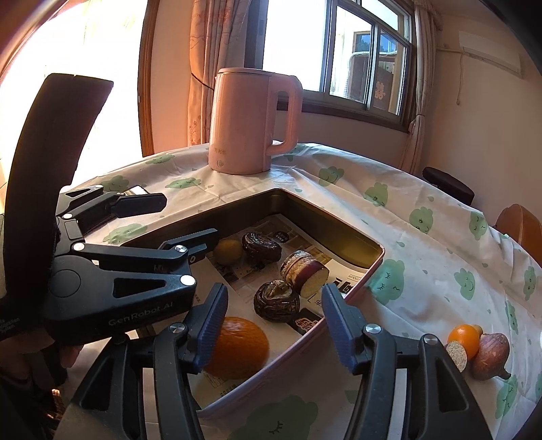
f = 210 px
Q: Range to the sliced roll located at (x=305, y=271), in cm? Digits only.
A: 16
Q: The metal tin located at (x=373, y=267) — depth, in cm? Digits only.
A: 15
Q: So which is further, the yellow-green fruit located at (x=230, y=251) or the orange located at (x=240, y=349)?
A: yellow-green fruit
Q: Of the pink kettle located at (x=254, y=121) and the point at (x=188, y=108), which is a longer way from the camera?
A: point at (x=188, y=108)
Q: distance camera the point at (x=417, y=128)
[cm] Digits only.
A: 157
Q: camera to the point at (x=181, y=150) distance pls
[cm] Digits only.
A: 44
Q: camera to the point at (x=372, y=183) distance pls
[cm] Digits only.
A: 34
